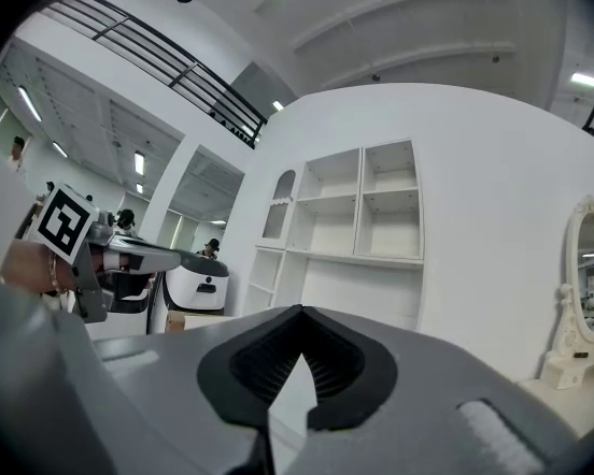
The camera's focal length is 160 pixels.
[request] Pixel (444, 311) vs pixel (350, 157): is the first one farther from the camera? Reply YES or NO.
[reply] NO.
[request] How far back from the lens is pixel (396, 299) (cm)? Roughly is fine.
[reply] About 70 cm.
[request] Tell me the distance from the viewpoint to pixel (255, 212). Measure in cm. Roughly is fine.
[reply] About 166 cm.
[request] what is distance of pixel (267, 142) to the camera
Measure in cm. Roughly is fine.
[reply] About 208 cm.
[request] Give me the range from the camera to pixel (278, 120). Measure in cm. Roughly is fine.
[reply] About 218 cm.
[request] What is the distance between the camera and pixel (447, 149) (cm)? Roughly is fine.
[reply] About 67 cm.
